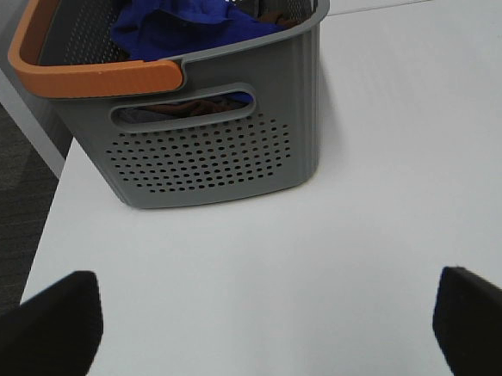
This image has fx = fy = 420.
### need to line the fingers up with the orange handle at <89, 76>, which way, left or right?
left

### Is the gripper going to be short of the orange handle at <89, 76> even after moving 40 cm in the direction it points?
no

